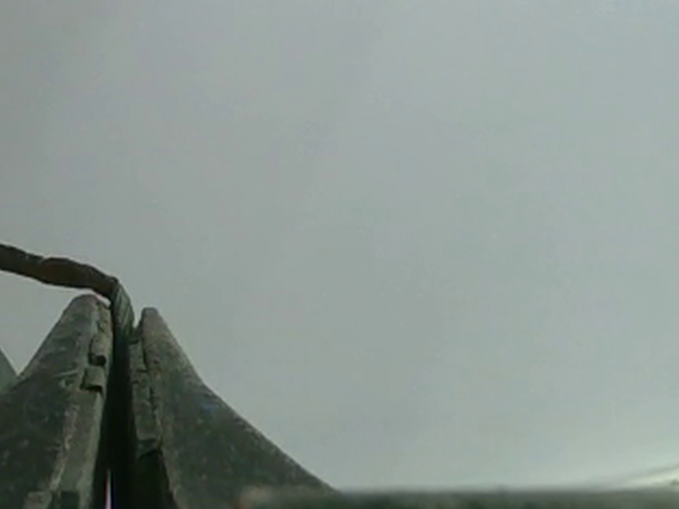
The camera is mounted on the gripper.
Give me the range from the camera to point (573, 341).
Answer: It's about 0.753 m away.
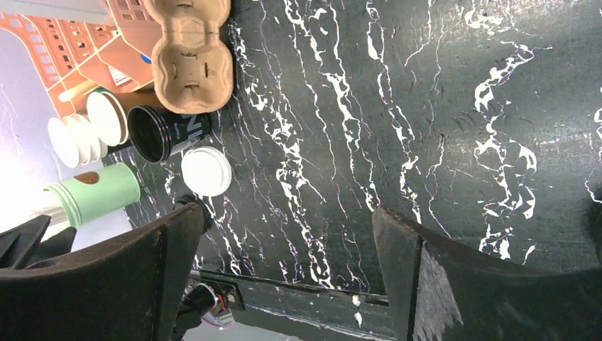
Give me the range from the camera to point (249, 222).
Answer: It's about 0.562 m away.
